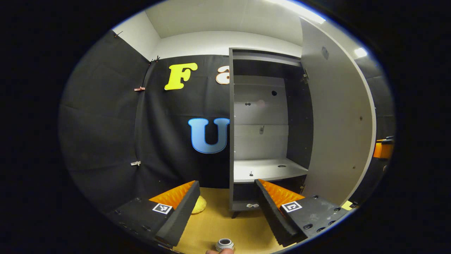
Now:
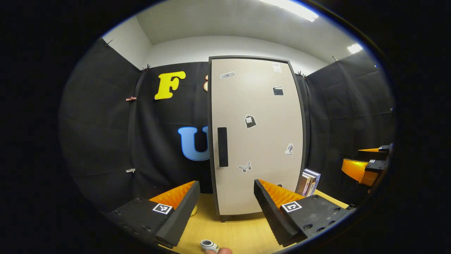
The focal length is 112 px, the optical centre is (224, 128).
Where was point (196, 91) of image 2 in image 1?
[208, 83]
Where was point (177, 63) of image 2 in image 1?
[188, 55]
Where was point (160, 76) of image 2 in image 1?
[170, 67]
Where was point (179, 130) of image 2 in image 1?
[190, 122]
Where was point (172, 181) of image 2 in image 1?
[179, 176]
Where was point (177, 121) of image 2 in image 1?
[188, 113]
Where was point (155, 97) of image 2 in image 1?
[165, 88]
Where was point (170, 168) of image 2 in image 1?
[177, 161]
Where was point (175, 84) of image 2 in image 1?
[187, 75]
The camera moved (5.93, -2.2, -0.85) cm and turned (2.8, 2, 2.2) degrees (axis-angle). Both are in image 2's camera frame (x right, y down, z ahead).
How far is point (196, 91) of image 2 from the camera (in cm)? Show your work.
Same point in image 1: (208, 83)
Lens distortion: too large to triangulate
Depth ≈ 87.2 cm
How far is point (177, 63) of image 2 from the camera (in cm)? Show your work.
Same point in image 1: (188, 55)
Lens distortion: too large to triangulate
Depth ≈ 89.4 cm
